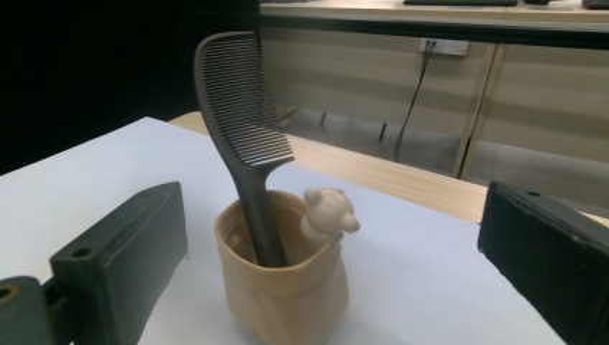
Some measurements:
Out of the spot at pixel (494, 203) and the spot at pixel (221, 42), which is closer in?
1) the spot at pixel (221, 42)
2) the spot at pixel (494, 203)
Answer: 2) the spot at pixel (494, 203)
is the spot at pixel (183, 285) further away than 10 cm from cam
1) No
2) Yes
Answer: 2) Yes
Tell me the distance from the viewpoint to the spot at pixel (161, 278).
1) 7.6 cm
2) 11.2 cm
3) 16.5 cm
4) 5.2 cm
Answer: 1) 7.6 cm
